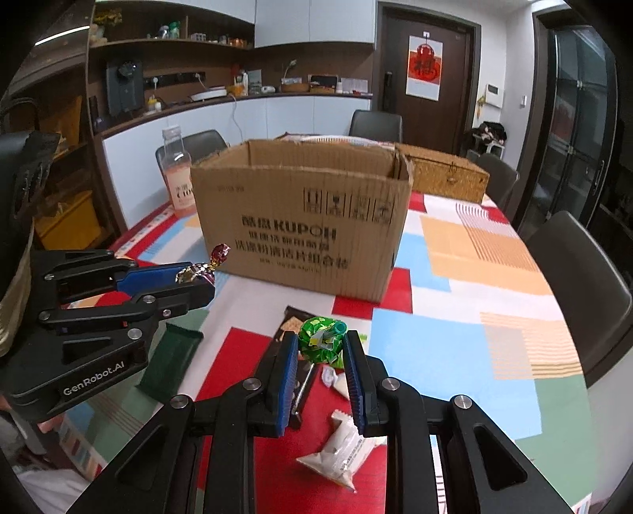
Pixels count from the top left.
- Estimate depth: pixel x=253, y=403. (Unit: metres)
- 0.068 metres.
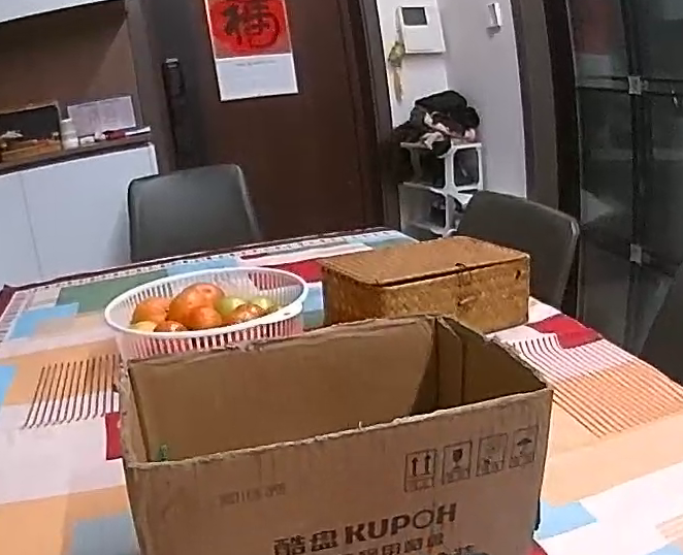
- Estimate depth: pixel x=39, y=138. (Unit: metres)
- 2.071 metres.
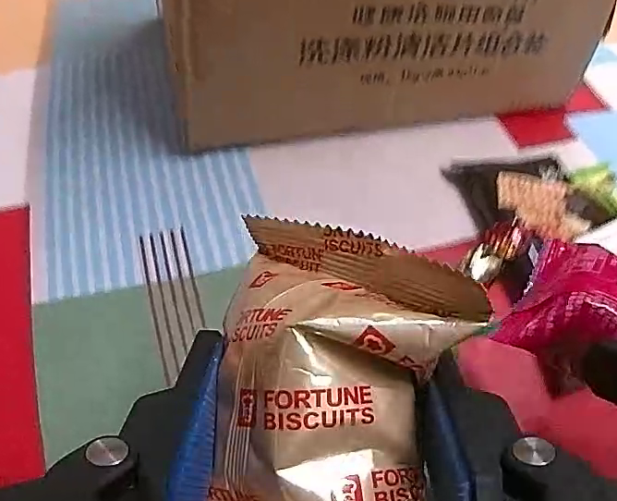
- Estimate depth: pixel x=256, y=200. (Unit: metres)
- 0.254 metres.
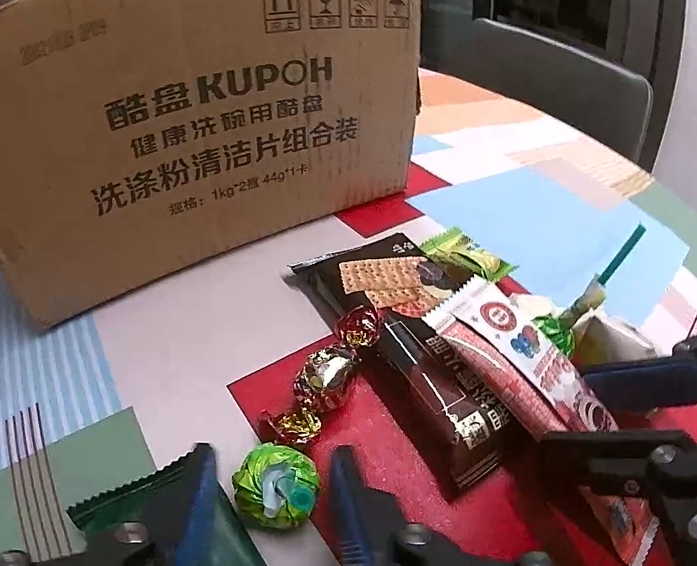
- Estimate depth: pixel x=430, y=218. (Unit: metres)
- 0.245 metres.
